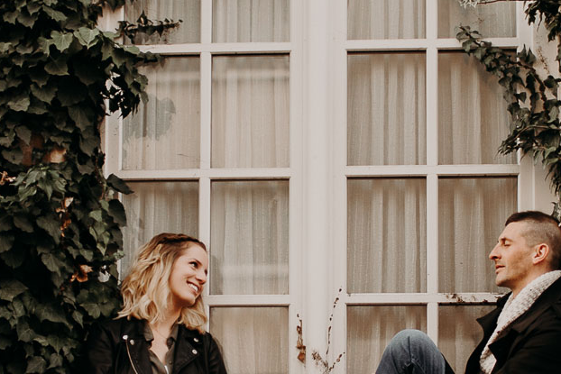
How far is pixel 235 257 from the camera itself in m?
4.57

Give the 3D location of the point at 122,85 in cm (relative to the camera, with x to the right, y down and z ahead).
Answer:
(-63, -40, 430)

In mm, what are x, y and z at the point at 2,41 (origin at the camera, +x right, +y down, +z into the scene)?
(-1092, -570, 4263)

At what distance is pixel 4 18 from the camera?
424 cm

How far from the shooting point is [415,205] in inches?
179

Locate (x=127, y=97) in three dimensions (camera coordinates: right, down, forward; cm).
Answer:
(-61, -35, 433)

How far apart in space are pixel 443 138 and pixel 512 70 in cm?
40

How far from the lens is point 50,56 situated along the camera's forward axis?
4205 millimetres

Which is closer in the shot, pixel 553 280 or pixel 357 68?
pixel 553 280

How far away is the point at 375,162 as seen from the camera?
4593 mm

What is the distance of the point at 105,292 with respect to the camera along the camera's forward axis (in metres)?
4.29

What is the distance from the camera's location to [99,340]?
162 inches

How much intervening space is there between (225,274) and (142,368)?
65 cm

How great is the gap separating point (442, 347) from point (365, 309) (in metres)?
0.35

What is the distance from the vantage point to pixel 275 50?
4670mm

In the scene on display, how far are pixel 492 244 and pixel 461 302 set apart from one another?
0.93 ft

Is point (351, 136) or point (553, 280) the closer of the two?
point (553, 280)

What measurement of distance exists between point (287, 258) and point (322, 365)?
19.0 inches

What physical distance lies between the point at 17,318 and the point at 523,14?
242cm

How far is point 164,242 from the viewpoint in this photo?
13.9ft
